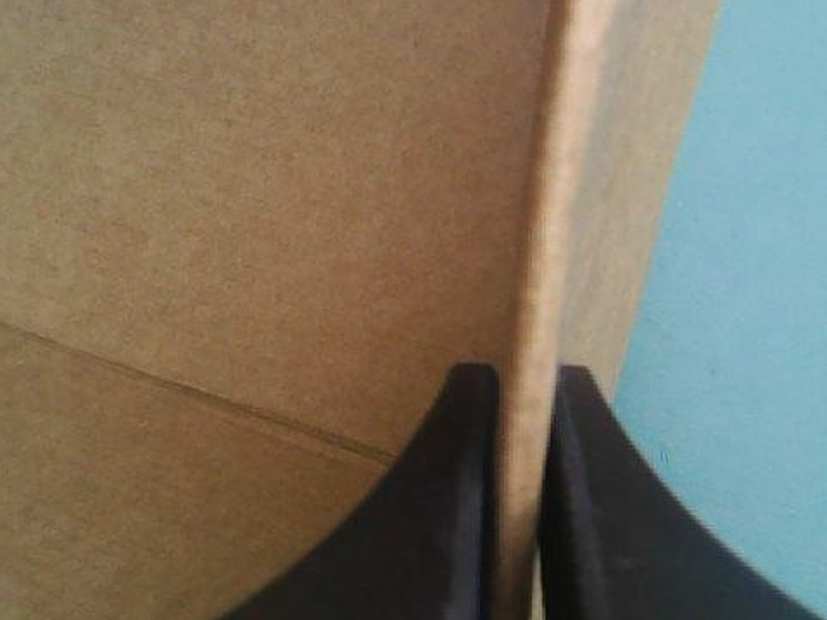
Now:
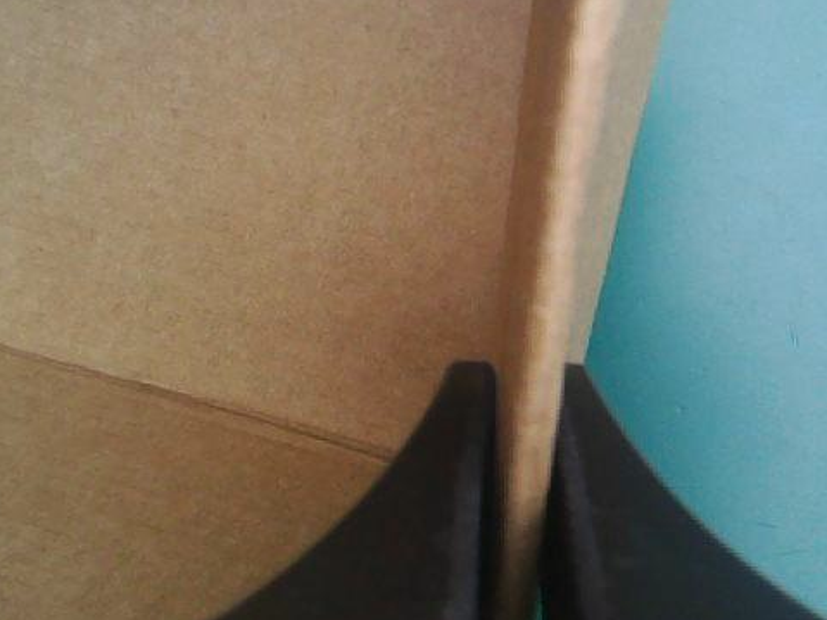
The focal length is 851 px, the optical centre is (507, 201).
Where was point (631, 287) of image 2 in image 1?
hidden
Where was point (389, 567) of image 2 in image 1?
on the gripper
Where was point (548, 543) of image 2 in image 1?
on the gripper
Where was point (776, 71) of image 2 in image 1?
[696, 218]
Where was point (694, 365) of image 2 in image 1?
hidden
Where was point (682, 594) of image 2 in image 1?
on the gripper
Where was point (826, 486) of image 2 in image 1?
hidden
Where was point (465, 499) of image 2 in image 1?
on the gripper
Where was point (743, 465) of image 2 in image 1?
hidden
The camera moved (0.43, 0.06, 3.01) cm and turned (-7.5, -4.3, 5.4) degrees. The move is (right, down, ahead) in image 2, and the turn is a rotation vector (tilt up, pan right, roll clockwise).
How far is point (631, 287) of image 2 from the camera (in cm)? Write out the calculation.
Same point in image 1: hidden, so can't triangulate
Depth ≈ 31.2 cm
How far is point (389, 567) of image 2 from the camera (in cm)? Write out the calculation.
Same point in image 1: it moves with the camera, so can't triangulate
Depth ≈ 7.2 cm
